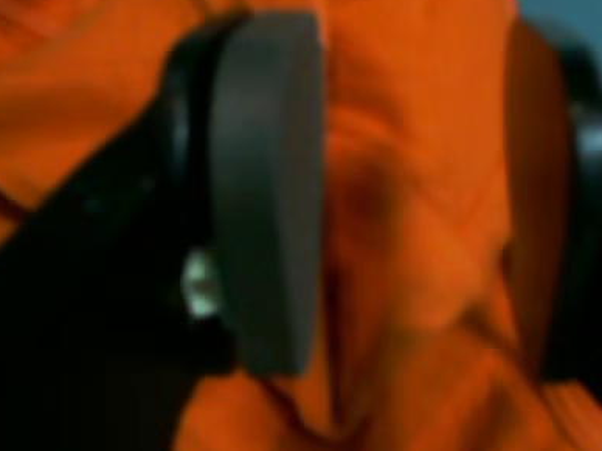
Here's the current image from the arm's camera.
quick q: the spot at pixel (515, 420) under 0.1 metres from the cam?
=> Nope.
I'm wondering how far the spot at pixel (256, 213) is from the spot at pixel (419, 312). Report lengths in metres. Round it.
=> About 0.09 metres, straight-line.
Find out if the spot at pixel (256, 213) is farther than 0.2 metres from the camera
=> Nope.
Tell me how far into the scene the spot at pixel (442, 248) sits, measured from the camera. Report lengths in metres. Round it.
=> 0.17 metres, roughly.
If I'm looking through this camera, how far away is the spot at pixel (411, 183)? Report lengths in metres. Round it.
=> Its depth is about 0.18 metres.
What distance separates the spot at pixel (419, 312) from the camera? Report lengths in metres. Round it.
=> Maybe 0.17 metres.
